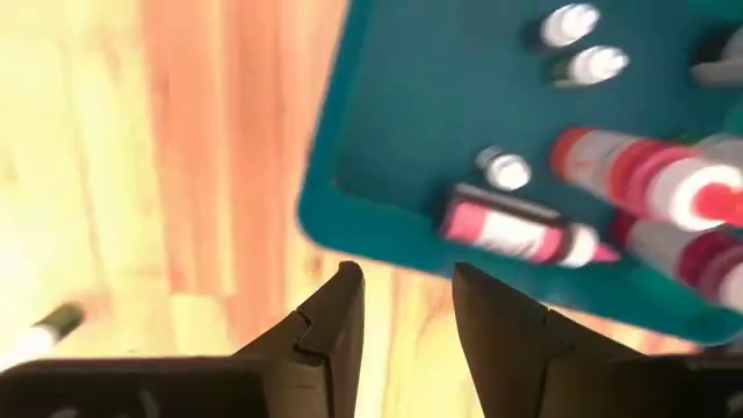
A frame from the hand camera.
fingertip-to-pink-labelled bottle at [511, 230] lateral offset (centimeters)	7.0 to the right
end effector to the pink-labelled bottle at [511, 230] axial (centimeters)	10.5
